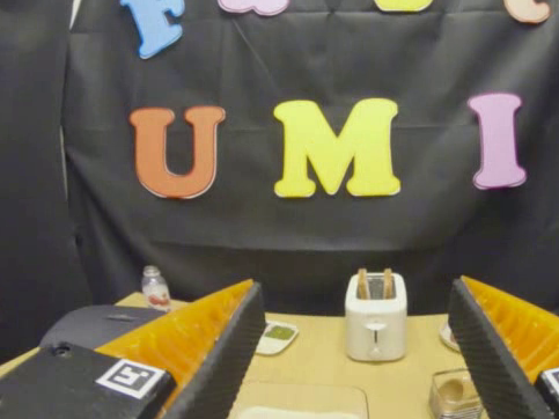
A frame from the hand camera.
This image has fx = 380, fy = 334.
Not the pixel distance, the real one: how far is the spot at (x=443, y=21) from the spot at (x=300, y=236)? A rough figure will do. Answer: Approximately 870 mm
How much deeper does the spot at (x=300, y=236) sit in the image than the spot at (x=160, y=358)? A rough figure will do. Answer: Approximately 975 mm
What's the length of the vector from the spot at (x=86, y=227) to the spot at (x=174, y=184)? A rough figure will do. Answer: Approximately 353 mm
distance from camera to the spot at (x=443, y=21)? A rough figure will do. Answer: Approximately 928 mm
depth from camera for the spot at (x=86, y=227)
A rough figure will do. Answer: Approximately 1100 mm
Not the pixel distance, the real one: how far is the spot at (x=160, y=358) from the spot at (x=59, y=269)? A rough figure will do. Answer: Approximately 1225 mm
